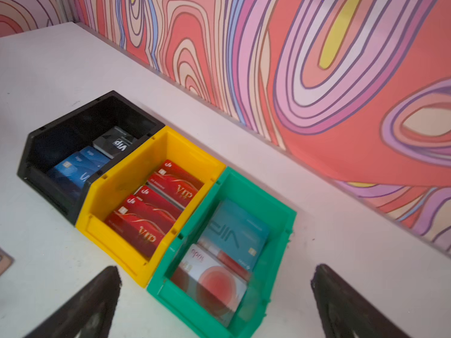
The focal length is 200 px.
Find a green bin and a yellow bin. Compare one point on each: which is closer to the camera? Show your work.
Green bin: at (233, 186), depth ≈ 32.1 cm
Yellow bin: at (120, 181), depth ≈ 28.7 cm
Comparison: 28.7 < 32.1
Closer to the camera: yellow bin
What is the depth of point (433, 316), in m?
0.33
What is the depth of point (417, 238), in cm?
43.2
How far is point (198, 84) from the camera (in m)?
0.55
